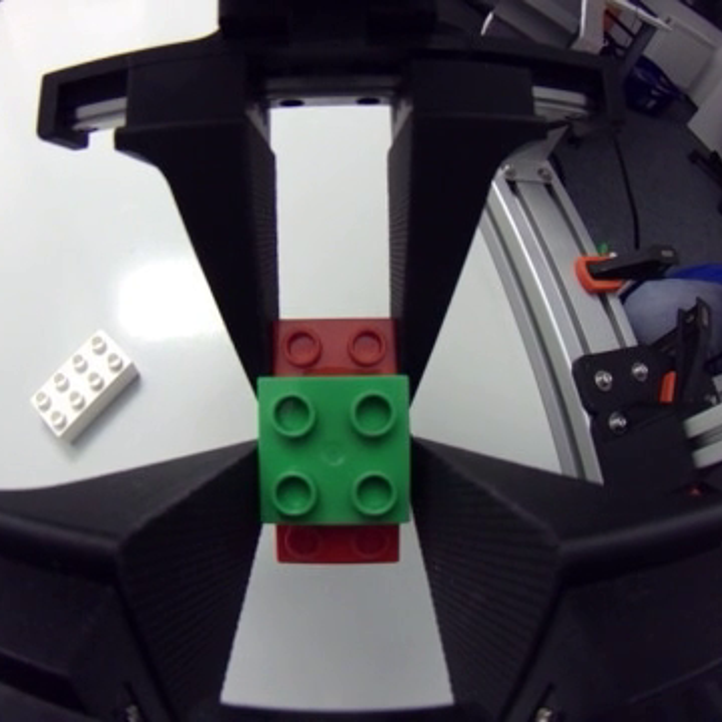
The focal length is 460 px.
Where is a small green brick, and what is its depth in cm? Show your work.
Location: (331, 418)
Opposite edges: (332, 378), (335, 525)
Size in pixels = sqrt((335 - 332)^2 + (525 - 378)^2) = 147 px
True size ≈ 3.2 cm
Depth = focal length * true size / size in pixels = 460 * 3.2 / 147 = 10.0 cm
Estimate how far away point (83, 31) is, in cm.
42.8
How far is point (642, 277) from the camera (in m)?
0.30
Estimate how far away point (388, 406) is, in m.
0.10
